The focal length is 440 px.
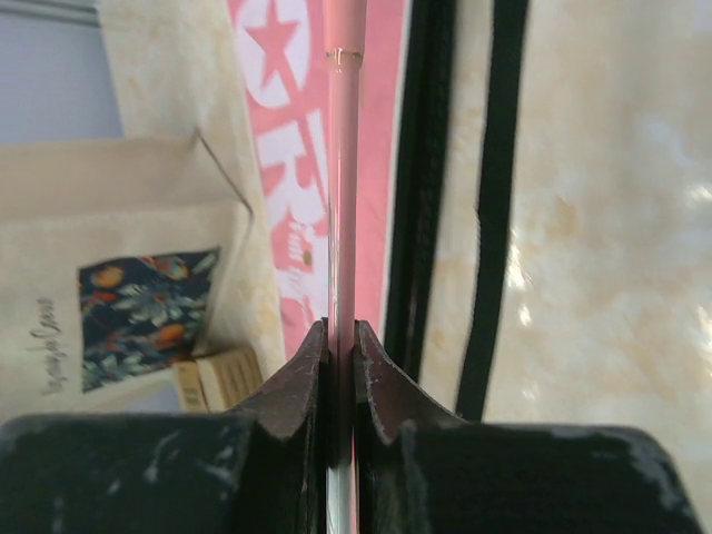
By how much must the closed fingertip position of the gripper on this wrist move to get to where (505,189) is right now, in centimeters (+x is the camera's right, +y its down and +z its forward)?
(8.3, -6.3, 8.1)

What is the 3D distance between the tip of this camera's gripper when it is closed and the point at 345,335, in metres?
0.034

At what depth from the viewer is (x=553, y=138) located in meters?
0.208

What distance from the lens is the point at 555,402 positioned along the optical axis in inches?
9.20

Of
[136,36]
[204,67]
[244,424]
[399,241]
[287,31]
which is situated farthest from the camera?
[136,36]

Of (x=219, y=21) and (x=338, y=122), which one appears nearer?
(x=338, y=122)

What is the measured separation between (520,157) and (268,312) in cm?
30.6

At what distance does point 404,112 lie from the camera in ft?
0.766

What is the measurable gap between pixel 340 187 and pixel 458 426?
81mm

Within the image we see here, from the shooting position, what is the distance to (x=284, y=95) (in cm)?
33.2

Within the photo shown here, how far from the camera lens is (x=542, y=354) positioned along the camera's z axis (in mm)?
234

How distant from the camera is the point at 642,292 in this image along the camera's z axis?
0.192 metres

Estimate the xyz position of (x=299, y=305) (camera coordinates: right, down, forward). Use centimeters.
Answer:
(-4.6, 2.9, 36.1)

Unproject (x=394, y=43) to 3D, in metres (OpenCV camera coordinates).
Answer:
(0.020, -0.119, 0.228)

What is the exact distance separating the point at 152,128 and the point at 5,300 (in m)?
0.331

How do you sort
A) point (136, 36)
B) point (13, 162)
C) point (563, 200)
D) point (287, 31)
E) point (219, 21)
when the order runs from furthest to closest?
point (136, 36)
point (219, 21)
point (13, 162)
point (287, 31)
point (563, 200)

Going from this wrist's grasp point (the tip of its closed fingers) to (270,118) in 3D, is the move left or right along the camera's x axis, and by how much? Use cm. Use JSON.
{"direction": "left", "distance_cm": 6.5}

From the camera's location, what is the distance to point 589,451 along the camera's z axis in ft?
0.107

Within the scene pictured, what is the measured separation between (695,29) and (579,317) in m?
0.127

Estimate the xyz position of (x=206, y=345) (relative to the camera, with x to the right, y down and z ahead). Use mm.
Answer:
(-199, 100, 580)

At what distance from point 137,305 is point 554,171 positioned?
0.413 metres

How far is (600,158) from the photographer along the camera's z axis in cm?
19.4

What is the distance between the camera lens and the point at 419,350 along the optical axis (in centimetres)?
29.6

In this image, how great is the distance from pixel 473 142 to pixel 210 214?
0.916ft

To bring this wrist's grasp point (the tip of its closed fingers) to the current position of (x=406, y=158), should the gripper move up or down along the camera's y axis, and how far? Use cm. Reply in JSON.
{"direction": "up", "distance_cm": 8.3}

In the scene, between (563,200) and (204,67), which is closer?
(563,200)

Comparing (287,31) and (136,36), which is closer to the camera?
(287,31)
